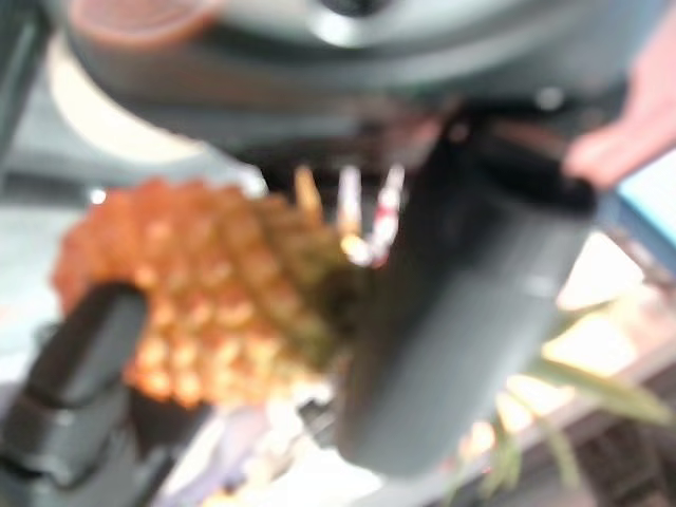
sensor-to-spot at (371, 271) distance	97 mm.
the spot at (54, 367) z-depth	89 mm.
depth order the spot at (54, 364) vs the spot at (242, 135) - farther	The spot at (54, 364).
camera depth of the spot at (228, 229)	97 mm.
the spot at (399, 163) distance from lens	78 mm.
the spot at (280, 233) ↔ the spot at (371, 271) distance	30 mm.
